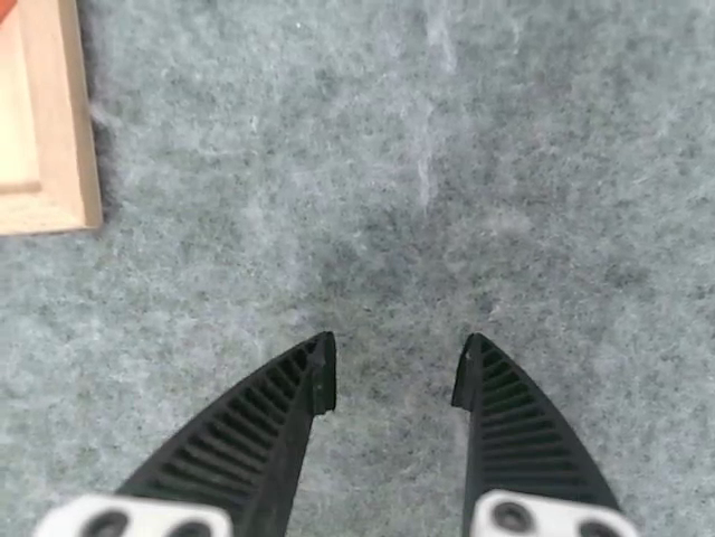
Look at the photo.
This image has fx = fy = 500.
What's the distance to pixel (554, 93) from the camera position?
13.4 cm
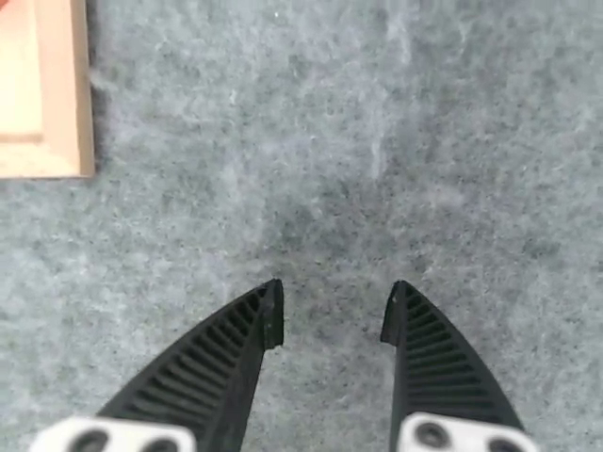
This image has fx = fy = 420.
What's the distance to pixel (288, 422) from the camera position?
13.6 cm
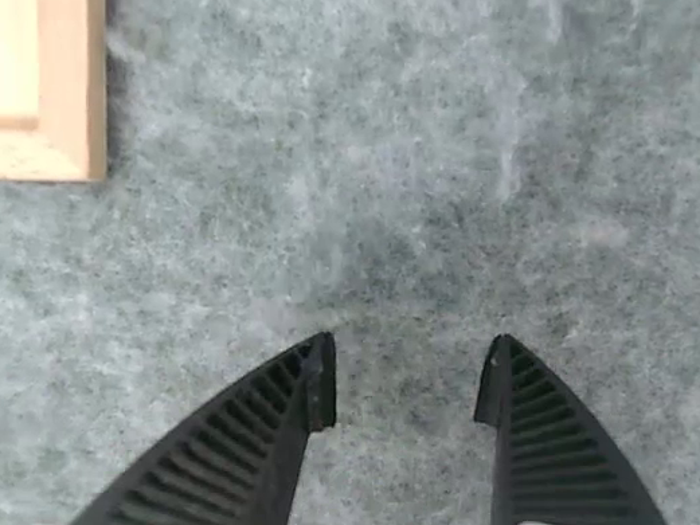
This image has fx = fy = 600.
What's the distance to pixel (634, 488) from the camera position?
8.5 cm
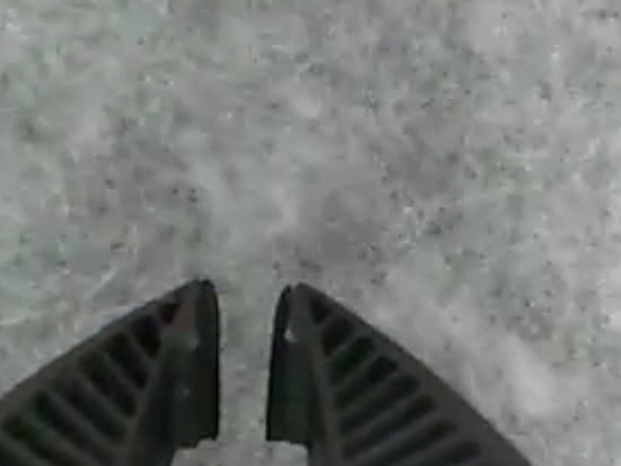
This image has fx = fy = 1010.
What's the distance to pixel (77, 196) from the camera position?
13.1 cm
